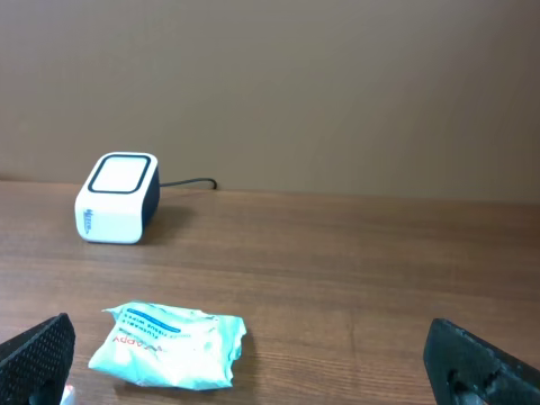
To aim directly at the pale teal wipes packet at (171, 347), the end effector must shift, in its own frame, down.
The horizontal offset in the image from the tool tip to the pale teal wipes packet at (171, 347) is 2.5in left.
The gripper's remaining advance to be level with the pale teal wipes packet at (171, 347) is 5.6in.
